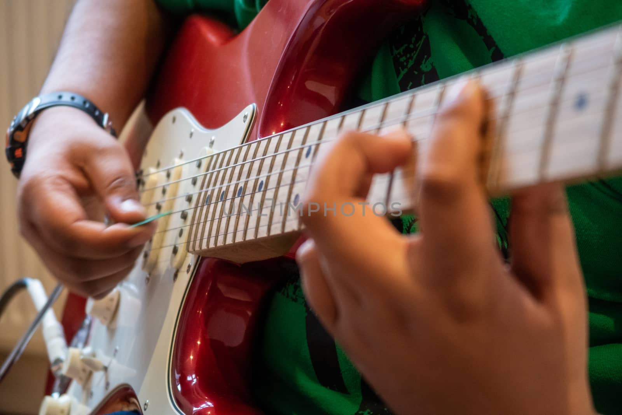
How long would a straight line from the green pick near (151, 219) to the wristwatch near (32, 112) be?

155 mm.

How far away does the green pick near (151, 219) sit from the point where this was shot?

397 mm.

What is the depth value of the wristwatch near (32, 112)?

487 mm.

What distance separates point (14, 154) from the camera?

494 mm.

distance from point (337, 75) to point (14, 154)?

246 mm.

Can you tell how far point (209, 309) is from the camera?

382 mm.

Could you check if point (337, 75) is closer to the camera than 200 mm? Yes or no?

No.

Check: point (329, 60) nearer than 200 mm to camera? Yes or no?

No.

